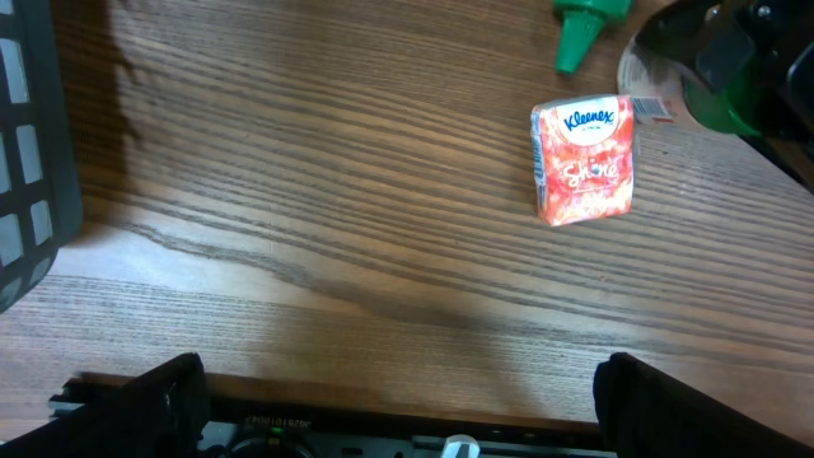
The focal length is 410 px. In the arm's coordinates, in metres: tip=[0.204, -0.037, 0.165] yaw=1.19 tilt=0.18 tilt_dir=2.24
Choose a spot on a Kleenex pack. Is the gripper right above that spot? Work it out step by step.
Kleenex pack: at (585, 159)
Going straight down, the gripper lands at: (380, 199)
Gap right in the picture ≈ 0.121 m
Gap up in the picture ≈ 0.029 m
Picture right, in the arm's axes = (cos(yaw), sin(yaw)) = (cos(1.19), sin(1.19)) = (0.372, 0.928)
Picture up, in the arm's axes = (-sin(yaw), cos(yaw)) = (-0.928, 0.372)
Move = gap right · picture right + gap up · picture up = 0.121 · (0.372, 0.928) + 0.029 · (-0.928, 0.372) = (0.018, 0.123) m
Target = tip + move = (0.204, -0.037) + (0.018, 0.123) = (0.222, 0.086) m
Length of the move = √(0.018² + 0.123²) = 0.124 m
Lined up (within 0.02 m)? 0.124 ≥ 0.02, so no
